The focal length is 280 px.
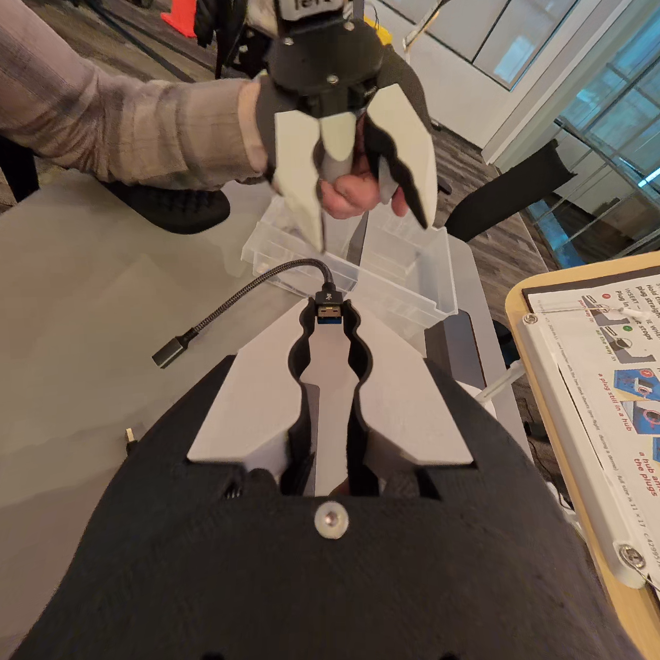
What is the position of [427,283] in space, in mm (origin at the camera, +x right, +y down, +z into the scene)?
(165, -80, 472)

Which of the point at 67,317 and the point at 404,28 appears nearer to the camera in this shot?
the point at 67,317

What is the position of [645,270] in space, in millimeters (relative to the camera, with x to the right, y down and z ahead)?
(323, -61, 284)

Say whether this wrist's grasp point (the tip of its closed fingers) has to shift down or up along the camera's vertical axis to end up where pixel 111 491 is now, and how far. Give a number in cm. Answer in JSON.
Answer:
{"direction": "down", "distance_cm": 4.8}

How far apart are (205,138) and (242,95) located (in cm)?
5.7

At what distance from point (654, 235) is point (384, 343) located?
3.86 m

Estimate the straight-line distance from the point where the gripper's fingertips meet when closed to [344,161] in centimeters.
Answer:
12.6

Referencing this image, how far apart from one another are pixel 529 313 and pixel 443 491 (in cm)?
29.8

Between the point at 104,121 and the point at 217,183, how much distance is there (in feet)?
0.42

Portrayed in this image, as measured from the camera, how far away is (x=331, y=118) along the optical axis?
0.626 ft

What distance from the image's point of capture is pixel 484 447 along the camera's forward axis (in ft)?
0.22

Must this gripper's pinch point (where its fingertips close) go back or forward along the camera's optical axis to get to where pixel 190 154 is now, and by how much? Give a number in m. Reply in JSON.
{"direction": "forward", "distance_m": 0.148}

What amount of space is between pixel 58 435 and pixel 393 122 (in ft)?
1.14

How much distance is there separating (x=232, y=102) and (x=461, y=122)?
17.777ft

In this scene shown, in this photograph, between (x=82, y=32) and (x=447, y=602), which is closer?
(x=447, y=602)

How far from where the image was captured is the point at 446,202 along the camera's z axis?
2.92 metres

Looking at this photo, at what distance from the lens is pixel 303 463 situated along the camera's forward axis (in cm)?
29.1

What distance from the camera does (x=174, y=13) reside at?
7.913 ft

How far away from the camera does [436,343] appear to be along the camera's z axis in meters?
0.48

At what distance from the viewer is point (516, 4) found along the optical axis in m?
3.34

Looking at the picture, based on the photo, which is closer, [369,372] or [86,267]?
[369,372]

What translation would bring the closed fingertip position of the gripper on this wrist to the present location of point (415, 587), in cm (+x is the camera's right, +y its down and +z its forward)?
(1.3, 5.4, -11.0)

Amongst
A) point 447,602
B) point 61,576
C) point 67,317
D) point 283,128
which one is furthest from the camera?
point 67,317

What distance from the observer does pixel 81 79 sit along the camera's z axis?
28.5cm

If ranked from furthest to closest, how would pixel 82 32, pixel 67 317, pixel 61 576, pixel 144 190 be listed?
pixel 82 32
pixel 144 190
pixel 67 317
pixel 61 576

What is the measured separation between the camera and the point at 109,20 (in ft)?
6.94

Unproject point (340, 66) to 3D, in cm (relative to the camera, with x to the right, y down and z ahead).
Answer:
(0.6, -16.3, 17.1)
